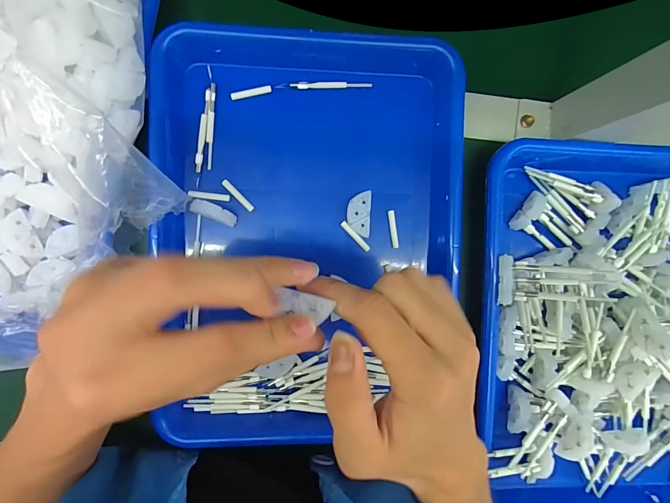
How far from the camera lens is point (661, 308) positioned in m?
0.292

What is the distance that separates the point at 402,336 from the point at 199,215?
0.209 meters

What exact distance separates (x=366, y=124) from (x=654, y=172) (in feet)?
0.868

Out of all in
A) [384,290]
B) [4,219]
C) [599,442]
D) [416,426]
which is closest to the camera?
[416,426]

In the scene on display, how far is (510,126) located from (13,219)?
417 mm

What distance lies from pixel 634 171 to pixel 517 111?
0.120 m

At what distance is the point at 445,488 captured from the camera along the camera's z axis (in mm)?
199

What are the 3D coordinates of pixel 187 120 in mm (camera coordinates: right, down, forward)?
(-122, -108, 292)

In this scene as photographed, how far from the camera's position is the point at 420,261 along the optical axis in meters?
0.317

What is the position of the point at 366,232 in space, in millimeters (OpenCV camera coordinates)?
(27, -16, 306)

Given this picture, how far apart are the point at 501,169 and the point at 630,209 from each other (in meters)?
0.122

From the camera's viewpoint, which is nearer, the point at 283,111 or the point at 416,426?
the point at 416,426

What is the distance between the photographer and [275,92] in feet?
0.976

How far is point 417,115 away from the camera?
306 millimetres

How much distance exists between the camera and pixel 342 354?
165 mm

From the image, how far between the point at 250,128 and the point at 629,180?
1.140ft

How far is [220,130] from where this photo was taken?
0.974 ft

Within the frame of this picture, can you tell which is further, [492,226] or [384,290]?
[492,226]

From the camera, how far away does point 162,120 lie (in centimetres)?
28.0

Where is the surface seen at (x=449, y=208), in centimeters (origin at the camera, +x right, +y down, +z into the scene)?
(9.5, -3.5, 29.3)

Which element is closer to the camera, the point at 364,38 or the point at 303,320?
the point at 303,320

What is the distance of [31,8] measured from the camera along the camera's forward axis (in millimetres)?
220

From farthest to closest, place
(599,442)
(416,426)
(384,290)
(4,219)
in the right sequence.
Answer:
(599,442) → (4,219) → (384,290) → (416,426)
